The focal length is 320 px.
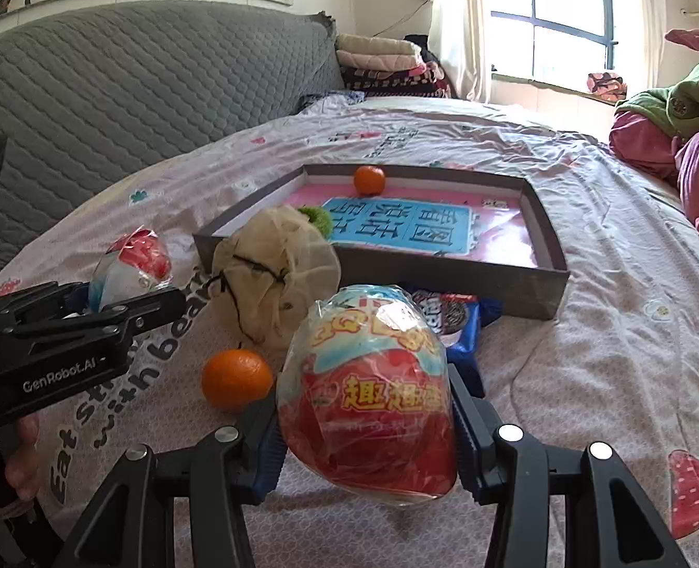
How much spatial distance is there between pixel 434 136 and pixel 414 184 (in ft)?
1.045

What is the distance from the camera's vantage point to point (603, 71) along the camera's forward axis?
5.314ft

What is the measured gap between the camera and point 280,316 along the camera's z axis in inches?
6.64

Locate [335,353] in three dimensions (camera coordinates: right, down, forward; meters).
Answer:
(-0.003, 0.017, 0.078)

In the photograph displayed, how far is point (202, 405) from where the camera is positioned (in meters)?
0.157

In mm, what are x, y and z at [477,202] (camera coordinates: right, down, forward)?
(147, -96, 342)

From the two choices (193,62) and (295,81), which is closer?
(193,62)

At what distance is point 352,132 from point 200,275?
1.790 feet

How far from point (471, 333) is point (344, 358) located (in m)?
0.094

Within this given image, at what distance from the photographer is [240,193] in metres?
0.413

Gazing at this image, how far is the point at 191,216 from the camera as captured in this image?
37.1 cm

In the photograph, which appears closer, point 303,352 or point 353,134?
point 303,352

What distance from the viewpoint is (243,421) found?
0.263 ft

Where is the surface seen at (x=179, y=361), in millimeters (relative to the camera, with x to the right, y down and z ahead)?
(-112, 50, 184)

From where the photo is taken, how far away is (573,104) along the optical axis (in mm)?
1918

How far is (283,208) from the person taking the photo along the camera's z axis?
197 mm

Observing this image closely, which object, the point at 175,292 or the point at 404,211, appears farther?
the point at 404,211

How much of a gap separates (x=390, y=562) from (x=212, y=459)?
0.082 m

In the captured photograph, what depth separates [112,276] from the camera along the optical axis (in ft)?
0.442

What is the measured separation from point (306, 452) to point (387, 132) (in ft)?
2.306

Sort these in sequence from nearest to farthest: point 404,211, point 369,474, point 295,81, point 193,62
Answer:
point 369,474 → point 404,211 → point 193,62 → point 295,81

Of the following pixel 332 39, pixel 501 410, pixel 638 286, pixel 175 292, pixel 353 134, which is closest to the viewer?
pixel 501 410

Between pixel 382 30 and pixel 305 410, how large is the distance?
298.7 cm
